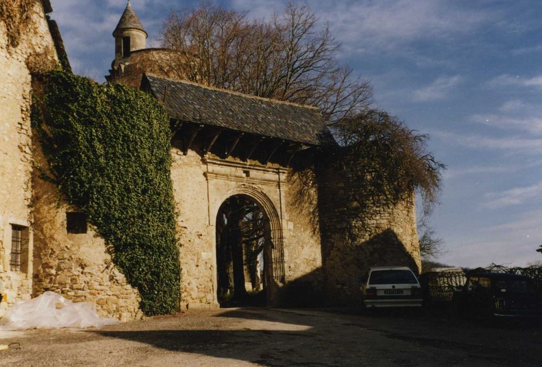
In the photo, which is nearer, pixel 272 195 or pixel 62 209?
pixel 62 209

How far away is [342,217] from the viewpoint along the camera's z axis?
61.0 ft

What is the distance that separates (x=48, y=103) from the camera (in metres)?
13.2

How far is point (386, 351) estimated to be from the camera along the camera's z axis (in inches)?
333

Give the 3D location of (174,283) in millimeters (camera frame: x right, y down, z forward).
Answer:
(-2672, 2766, 14242)

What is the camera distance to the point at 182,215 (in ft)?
50.9

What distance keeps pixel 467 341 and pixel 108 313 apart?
829 cm

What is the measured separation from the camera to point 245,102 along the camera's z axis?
18844 millimetres

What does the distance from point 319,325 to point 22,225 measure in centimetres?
745

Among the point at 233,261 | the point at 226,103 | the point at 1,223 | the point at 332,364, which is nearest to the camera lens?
the point at 332,364

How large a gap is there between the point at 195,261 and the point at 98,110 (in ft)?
17.2

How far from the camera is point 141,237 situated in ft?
44.6

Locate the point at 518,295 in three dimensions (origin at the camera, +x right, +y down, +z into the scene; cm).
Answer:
(554, 250, 1148)

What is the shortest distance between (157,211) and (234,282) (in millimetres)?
8762

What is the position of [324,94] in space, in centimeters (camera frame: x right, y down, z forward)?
(278, -460, 2644)

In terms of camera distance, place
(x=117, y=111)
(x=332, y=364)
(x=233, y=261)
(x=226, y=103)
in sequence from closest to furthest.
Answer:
(x=332, y=364) → (x=117, y=111) → (x=226, y=103) → (x=233, y=261)

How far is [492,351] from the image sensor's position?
8.73m

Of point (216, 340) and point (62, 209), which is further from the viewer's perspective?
point (62, 209)

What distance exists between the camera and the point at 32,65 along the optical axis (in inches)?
523

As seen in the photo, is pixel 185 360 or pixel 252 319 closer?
pixel 185 360

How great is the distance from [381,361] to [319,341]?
6.17 ft

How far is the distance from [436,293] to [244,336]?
852 cm

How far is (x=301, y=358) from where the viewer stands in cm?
777
